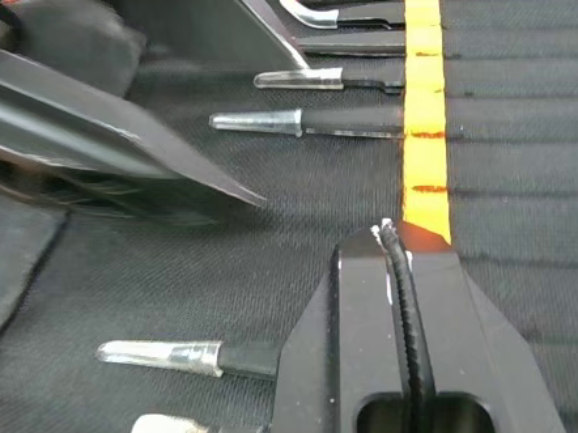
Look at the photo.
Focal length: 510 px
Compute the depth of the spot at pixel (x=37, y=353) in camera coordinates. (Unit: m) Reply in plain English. The spot at pixel (x=37, y=353) has a depth from the camera of 0.114 meters.
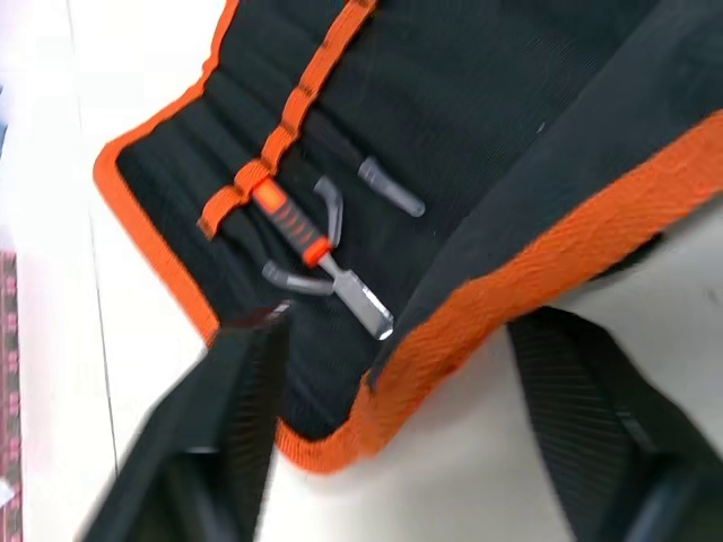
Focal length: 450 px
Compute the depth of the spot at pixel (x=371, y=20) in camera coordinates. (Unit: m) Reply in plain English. The spot at pixel (x=371, y=20) has a depth from the camera of 0.153 meters.
